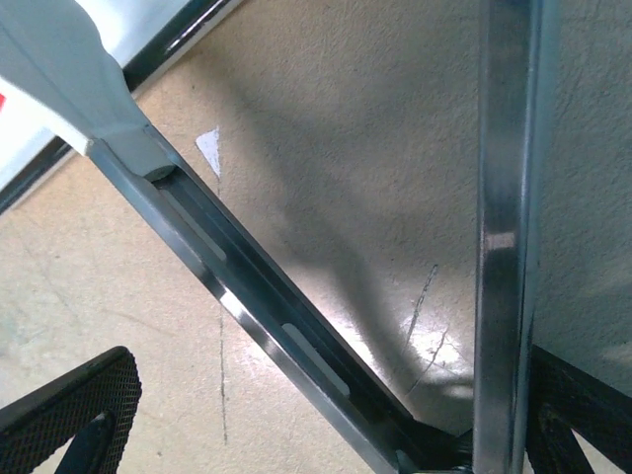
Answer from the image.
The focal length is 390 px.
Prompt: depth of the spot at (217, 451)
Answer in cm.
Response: Around 15.0 cm.

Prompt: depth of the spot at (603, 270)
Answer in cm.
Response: Around 8.3 cm.

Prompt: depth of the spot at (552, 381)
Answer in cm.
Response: Around 7.7 cm.

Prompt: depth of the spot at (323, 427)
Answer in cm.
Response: Around 12.5 cm.

